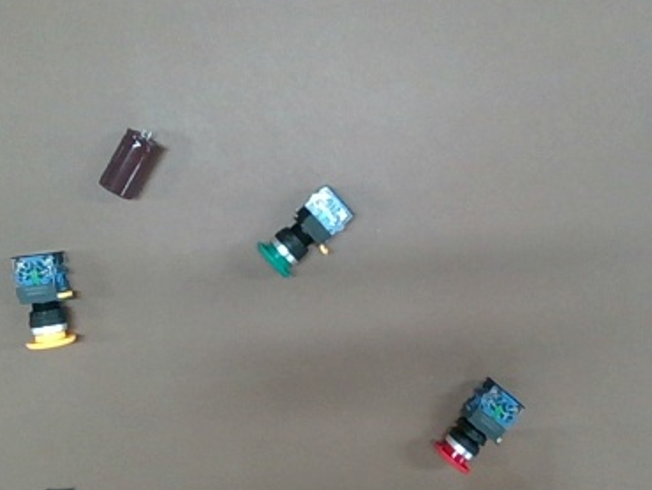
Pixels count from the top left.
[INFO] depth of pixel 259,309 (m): 0.584
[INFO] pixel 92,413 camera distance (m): 0.594
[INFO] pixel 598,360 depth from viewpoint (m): 0.590
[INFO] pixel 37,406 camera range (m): 0.593
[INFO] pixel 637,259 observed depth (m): 0.581
